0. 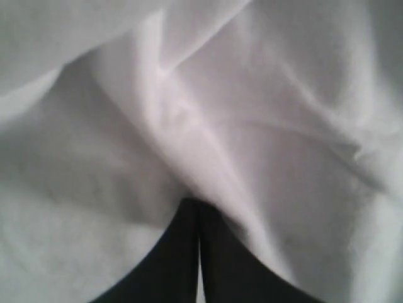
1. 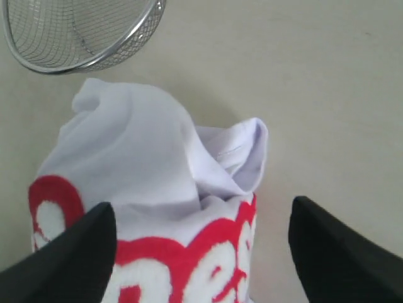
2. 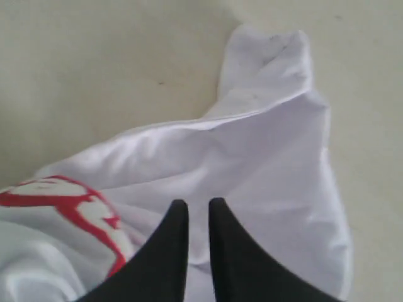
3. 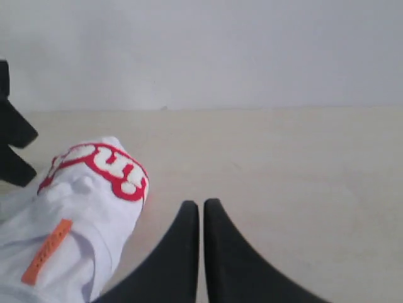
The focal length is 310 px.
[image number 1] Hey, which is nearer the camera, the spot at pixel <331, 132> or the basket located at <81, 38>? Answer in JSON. {"value": "spot at pixel <331, 132>"}
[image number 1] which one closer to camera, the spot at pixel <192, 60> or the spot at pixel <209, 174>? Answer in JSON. {"value": "spot at pixel <209, 174>"}
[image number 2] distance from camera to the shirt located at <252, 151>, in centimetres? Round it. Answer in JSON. {"value_cm": 29}
